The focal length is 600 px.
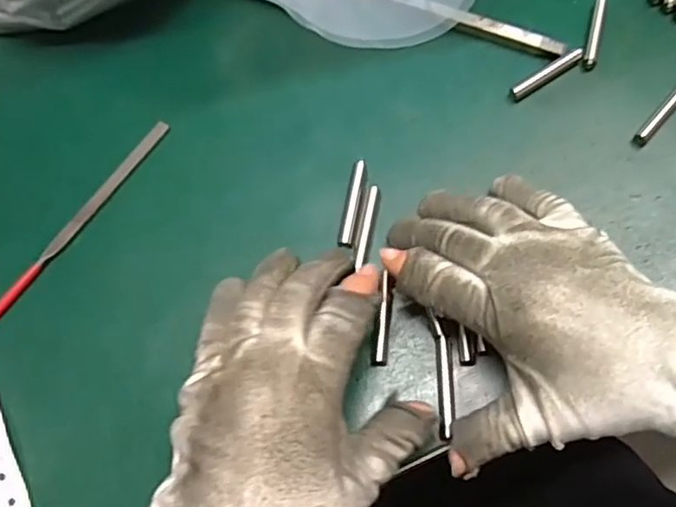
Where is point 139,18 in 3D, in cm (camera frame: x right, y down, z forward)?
(-12.4, -15.1, 42.5)

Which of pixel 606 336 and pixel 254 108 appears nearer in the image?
pixel 606 336

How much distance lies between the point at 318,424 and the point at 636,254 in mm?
182

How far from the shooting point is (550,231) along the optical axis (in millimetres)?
263

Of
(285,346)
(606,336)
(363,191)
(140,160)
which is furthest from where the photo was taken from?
(140,160)

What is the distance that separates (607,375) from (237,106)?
0.832 ft

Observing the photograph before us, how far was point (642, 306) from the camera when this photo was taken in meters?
0.231

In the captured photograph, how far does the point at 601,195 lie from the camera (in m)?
0.305

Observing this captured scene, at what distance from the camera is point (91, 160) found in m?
0.380

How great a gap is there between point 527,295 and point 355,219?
11.0 cm

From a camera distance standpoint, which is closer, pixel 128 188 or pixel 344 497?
pixel 344 497

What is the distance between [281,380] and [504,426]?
0.310 feet

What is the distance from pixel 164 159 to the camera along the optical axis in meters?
0.361

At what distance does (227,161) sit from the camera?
0.355 metres

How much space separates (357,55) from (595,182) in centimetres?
15.3

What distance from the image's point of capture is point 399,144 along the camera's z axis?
33.8 centimetres

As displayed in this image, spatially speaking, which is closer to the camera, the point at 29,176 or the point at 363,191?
the point at 363,191

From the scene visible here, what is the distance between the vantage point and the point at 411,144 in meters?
0.337

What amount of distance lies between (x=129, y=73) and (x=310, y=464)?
279 millimetres

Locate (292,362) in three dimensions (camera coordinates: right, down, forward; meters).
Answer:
(-0.017, 0.046, 0.256)

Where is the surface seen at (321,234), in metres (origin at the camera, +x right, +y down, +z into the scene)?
(-0.006, -0.010, 0.324)

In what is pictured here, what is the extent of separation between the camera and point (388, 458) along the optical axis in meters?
0.249

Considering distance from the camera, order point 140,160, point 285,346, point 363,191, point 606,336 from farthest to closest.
point 140,160 → point 363,191 → point 285,346 → point 606,336
